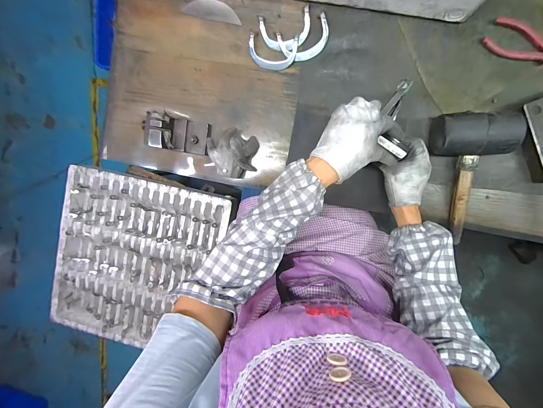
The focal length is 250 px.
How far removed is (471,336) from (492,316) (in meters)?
1.29

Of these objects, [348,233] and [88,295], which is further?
[88,295]

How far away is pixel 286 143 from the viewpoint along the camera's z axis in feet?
1.66

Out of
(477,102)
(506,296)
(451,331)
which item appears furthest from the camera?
(506,296)

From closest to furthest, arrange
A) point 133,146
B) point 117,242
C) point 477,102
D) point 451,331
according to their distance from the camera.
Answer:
point 451,331 → point 477,102 → point 133,146 → point 117,242

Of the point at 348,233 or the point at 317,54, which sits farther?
the point at 348,233

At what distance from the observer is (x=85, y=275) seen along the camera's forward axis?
838mm

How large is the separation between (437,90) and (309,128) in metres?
0.24

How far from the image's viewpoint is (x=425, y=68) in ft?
1.52

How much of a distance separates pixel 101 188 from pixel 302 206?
0.76 metres

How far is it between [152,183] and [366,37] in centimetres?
67.3

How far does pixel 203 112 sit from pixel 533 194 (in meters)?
0.65

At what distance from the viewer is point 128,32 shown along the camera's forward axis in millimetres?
527

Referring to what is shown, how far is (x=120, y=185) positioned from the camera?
79.3 centimetres

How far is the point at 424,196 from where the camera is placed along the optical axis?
19.19 inches

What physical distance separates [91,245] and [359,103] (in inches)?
36.40

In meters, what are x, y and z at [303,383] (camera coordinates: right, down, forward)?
(0.030, 0.165, 0.233)

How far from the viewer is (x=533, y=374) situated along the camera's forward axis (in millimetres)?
1264

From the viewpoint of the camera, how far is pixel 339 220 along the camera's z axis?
558mm

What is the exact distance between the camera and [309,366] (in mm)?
246

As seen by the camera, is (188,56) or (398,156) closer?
(398,156)

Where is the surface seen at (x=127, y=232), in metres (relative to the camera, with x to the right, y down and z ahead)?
(-0.451, 0.090, 0.796)

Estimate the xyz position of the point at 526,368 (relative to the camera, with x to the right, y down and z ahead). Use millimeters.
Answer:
(1271, 820, 1265)
